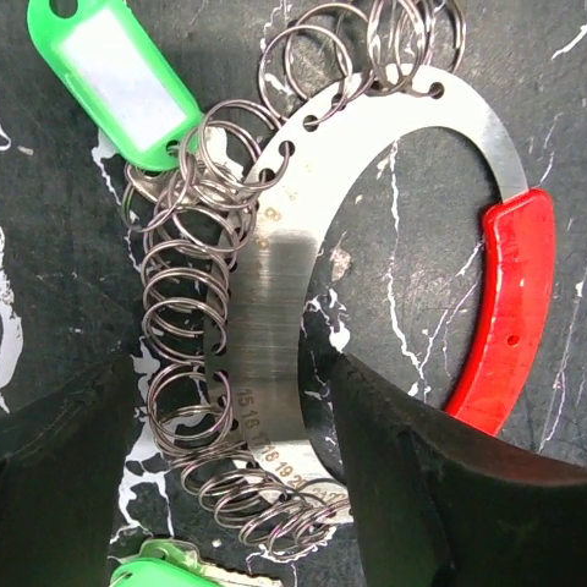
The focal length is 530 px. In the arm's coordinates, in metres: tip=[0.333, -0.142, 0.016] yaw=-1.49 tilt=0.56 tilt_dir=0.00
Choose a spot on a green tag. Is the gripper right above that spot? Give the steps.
Green tag: pixel (95, 48)
Going straight down, the gripper lands at: (231, 360)
Gap right in the picture ≈ -0.031 m
Gap up in the picture ≈ 0.080 m
Picture right, in the arm's axes = (cos(yaw), sin(yaw)) = (cos(-1.49), sin(-1.49)) = (0.081, -0.997)
Picture up, in the arm's axes = (-sin(yaw), cos(yaw)) = (0.997, 0.081)
Move = gap right * picture right + gap up * picture up = -0.031 * (0.081, -0.997) + 0.080 * (0.997, 0.081) = (0.077, 0.037) m
Goal = tip + move = (0.333, -0.142) + (0.077, 0.037) = (0.410, -0.105) m
Length of the move = sqrt(0.077^2 + 0.037^2) = 0.085 m
Lined up (within 0.02 m)? 0.085 >= 0.02, so no
